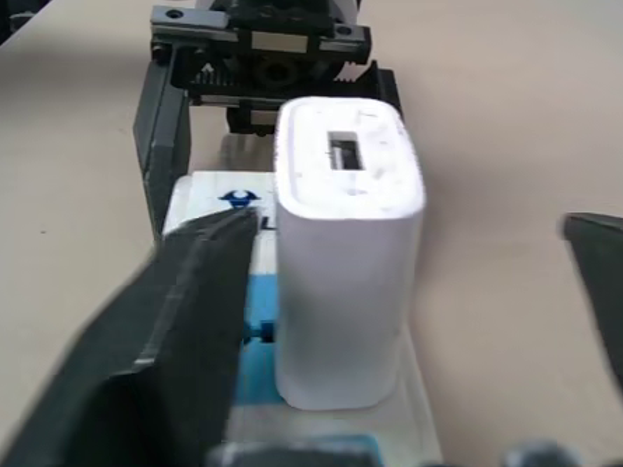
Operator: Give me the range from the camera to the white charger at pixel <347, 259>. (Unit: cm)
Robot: 9.5
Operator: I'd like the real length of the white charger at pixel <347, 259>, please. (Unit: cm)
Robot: 6.6
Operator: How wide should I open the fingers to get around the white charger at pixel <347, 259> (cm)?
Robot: 2.5
